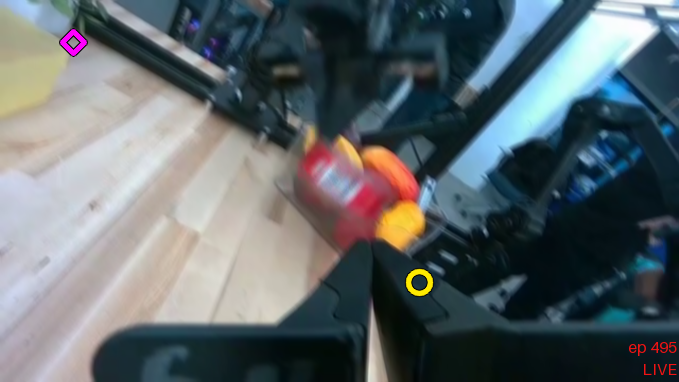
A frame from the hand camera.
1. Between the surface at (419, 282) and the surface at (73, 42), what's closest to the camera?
the surface at (419, 282)
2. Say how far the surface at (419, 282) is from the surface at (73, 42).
Approximately 66.5 cm.
